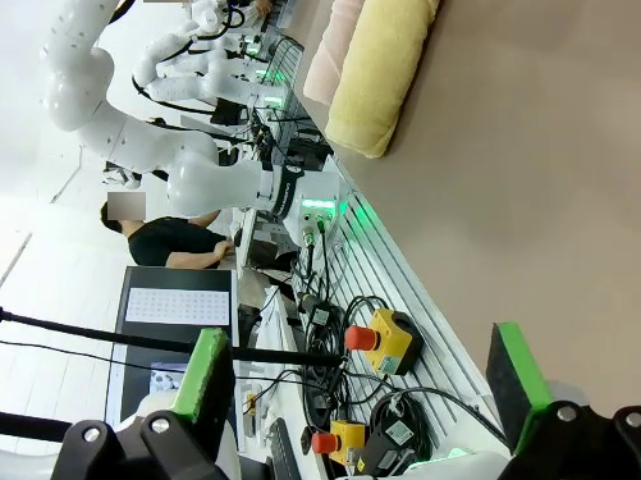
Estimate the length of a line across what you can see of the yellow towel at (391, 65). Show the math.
Physical span ~ 8.1 cm
Opposite edges: (349, 51), (415, 74)
Span in the image = sqrt((415 - 349)**2 + (74 - 51)**2) = 70 px
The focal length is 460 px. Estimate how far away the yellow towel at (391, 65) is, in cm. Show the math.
Depth = focal length * physical span / span in the image = 460 * 8.1 / 70 = 53.2 cm
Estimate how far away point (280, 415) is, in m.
1.132
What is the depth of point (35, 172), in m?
4.089
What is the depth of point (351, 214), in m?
1.017
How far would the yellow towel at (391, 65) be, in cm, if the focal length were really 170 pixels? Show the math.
Depth = focal length * physical span / span in the image = 170 * 8.1 / 70 = 19.7 cm
